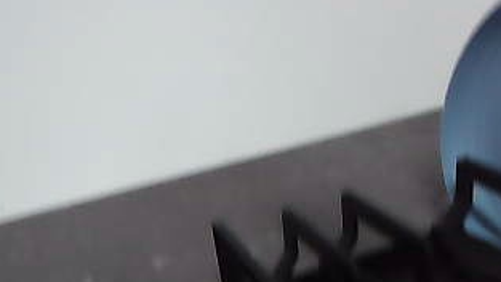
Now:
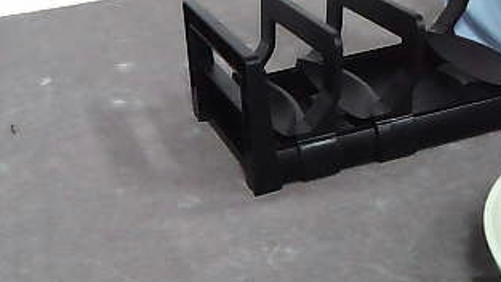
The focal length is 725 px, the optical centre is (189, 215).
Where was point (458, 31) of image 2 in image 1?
[467, 224]
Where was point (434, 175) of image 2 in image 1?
out of view
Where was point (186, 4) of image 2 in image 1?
[215, 227]
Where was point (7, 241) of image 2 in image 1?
out of view
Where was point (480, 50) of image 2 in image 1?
[489, 253]
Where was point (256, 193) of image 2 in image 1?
out of view
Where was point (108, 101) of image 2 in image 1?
out of view
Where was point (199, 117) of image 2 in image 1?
out of view
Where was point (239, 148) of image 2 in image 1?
out of view
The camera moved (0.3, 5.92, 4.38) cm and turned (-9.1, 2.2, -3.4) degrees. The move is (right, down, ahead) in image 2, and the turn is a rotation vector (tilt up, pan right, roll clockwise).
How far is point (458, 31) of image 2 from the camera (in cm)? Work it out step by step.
Match in image 1: (467, 224)
Lens distortion: small
With the camera's turn undone = (467, 224) rotated by (9.1, -2.2, 3.4) degrees = (440, 125)
Disparity in y = 125 − 31 = 94 px
Pixels from centre = 125 − 215 = -90 px
Depth = (focal length × move down − pixels from centre × move ahead) ÷ disparity = (725 × 5.92 − (-90) × 4.38) ÷ 94 = (4292 − (-394.2)) ÷ 94 = 4686.2 ÷ 94 = 49.9 cm
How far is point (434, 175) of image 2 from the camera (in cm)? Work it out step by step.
Match in image 1: out of view, so can't triangulate
Depth ≈ 39.6 cm
